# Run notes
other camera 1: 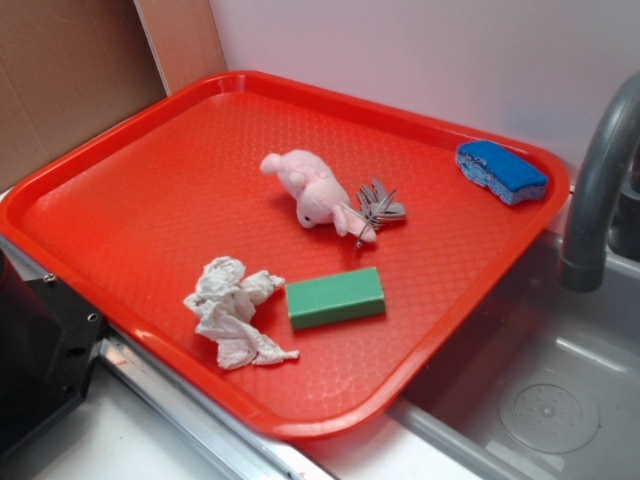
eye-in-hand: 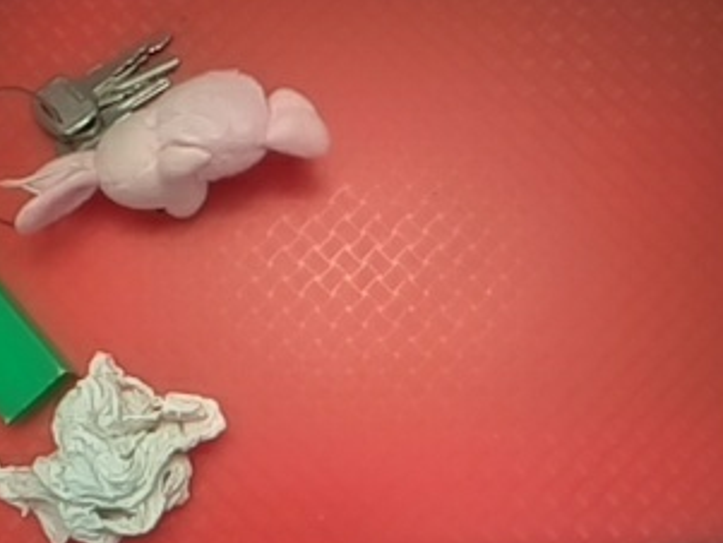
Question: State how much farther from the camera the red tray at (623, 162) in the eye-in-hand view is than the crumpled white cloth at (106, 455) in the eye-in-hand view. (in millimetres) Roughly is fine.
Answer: Something like 48 millimeters.

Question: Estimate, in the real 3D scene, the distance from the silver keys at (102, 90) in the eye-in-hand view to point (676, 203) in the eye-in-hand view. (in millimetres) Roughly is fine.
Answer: Roughly 230 millimeters.

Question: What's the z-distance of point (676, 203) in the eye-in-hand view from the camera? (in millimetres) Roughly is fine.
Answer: It's 321 millimeters away.

